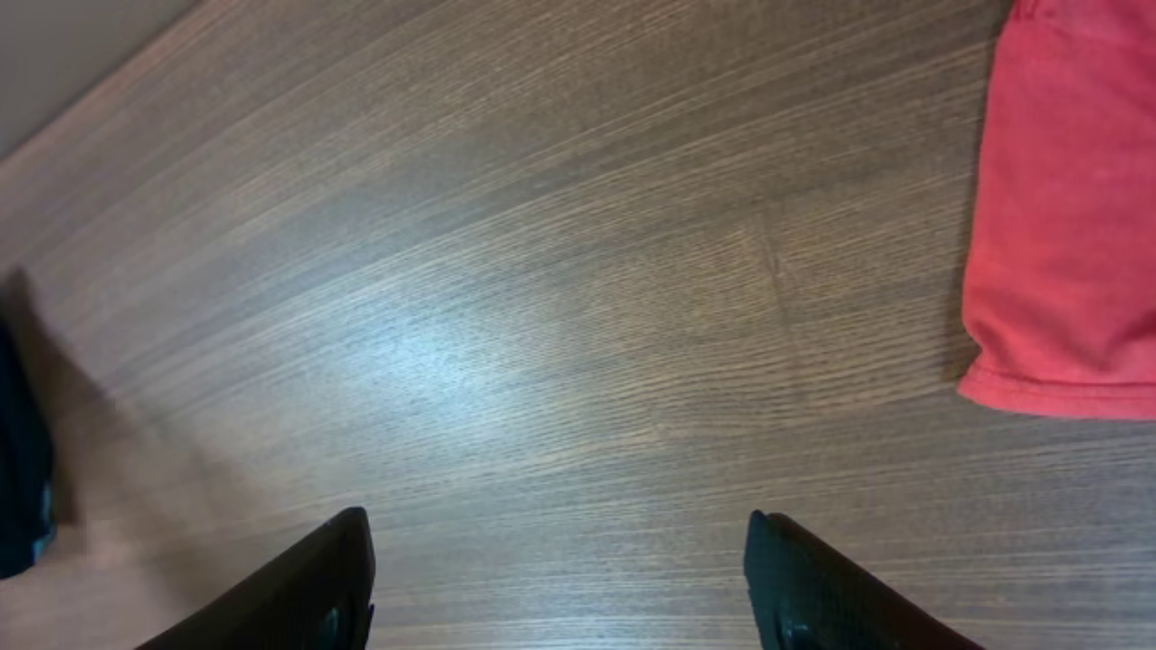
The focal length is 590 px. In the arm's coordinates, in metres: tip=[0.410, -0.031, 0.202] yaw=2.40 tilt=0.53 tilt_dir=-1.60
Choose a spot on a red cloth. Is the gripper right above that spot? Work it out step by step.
Red cloth: at (1061, 264)
Spot straight below the gripper: (726, 379)
Error right in the picture ≈ 0.134 m
Error up in the picture ≈ 0.055 m
Picture right, in the arm's axes = (cos(yaw), sin(yaw)) = (cos(2.40), sin(2.40)) = (-0.737, 0.675)
Picture up, in the arm's axes = (-sin(yaw), cos(yaw)) = (-0.675, -0.737)
Move = error right × picture right + error up × picture up = 0.134 × (-0.737, 0.675) + 0.055 × (-0.675, -0.737) = (-0.136, 0.050) m
Goal = tip + move = (0.410, -0.031) + (-0.136, 0.050) = (0.274, 0.019) m
Distance to move = √((-0.136)² + 0.050²) = 0.145 m
Lined up (within 0.02 m)? 0.145 ≥ 0.02, so no
